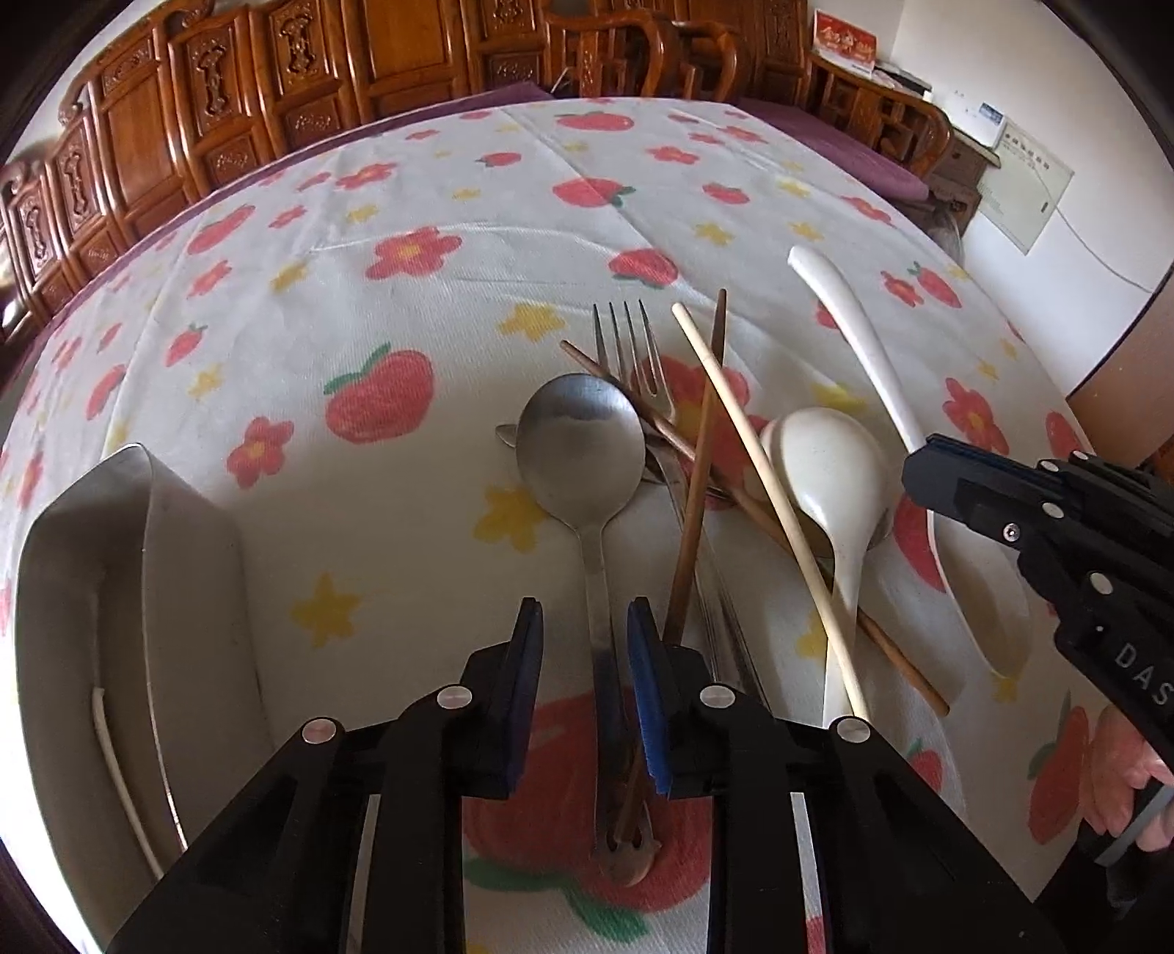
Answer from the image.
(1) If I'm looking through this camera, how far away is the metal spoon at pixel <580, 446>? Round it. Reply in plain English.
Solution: The depth is 15 cm.
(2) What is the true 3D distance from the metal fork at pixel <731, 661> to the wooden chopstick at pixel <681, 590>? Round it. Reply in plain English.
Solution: Close to 3 cm.
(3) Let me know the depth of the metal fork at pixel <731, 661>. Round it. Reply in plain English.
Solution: Looks like 13 cm.
